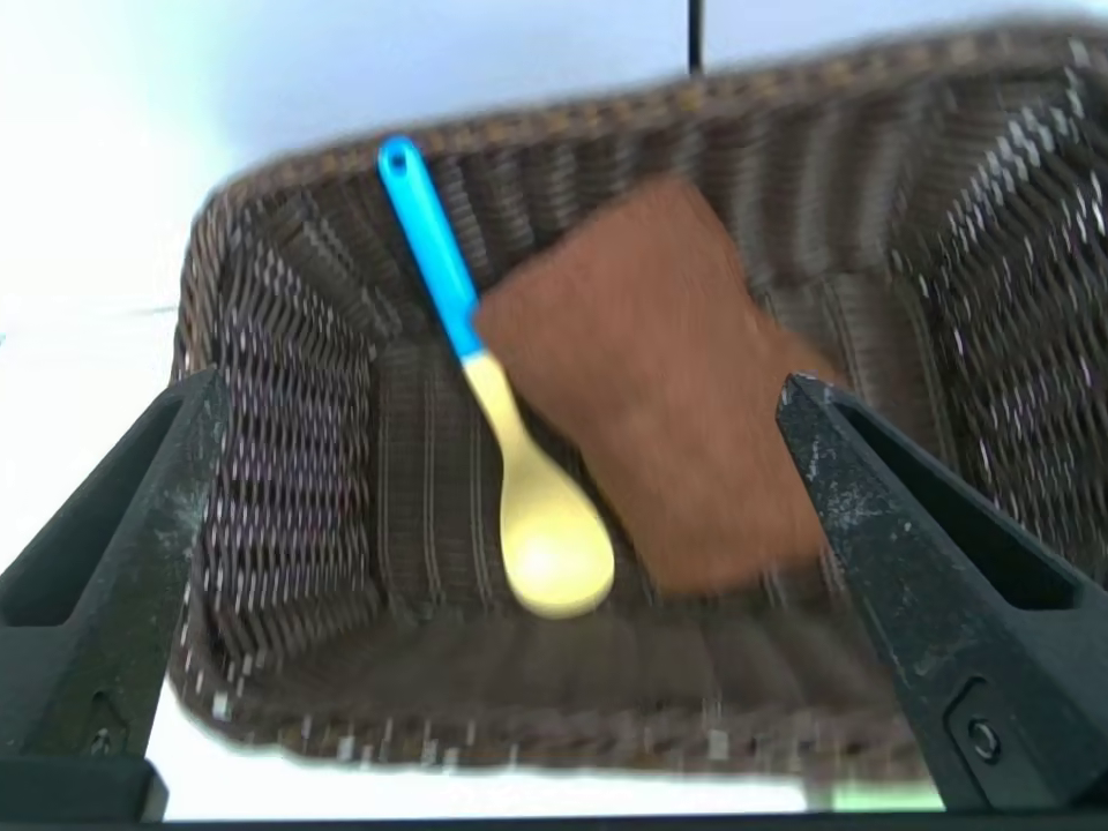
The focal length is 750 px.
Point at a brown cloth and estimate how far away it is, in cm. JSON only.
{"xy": [646, 356], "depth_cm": 23.8}
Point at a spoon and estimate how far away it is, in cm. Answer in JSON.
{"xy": [554, 534], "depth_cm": 28.2}
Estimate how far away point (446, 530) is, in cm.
31.7
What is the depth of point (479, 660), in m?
0.25
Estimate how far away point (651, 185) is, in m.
0.26
